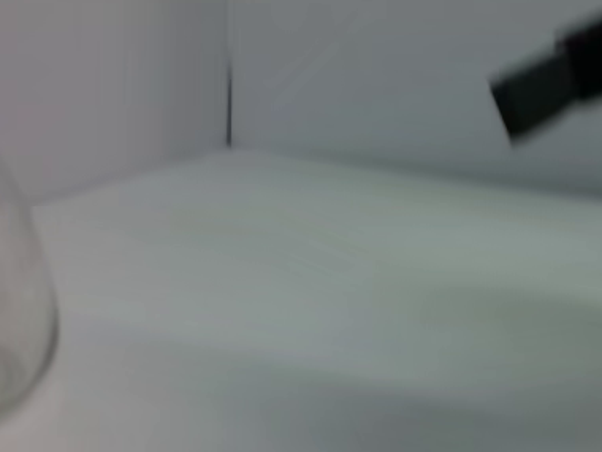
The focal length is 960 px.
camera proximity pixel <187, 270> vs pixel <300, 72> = Pixel <187, 270>
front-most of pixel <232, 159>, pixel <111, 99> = Pixel <111, 99>
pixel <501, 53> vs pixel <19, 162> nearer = Pixel <19, 162>
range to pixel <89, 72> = 673 mm
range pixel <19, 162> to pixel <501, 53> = 369 mm
